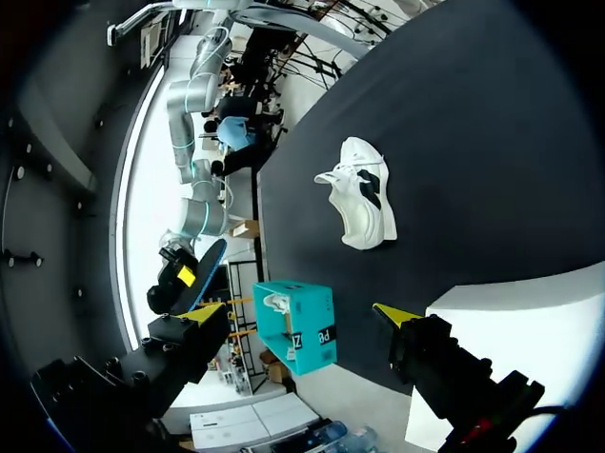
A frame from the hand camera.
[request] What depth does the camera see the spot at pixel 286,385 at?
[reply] Looks like 2700 mm.
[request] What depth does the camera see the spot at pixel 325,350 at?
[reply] Looks like 570 mm.
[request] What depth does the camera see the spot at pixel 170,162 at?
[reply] Looks like 2971 mm.
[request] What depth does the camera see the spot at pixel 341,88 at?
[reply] Looks like 545 mm.
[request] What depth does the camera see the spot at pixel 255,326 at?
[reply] Looks like 3247 mm.
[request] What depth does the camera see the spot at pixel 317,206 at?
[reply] Looks like 695 mm.
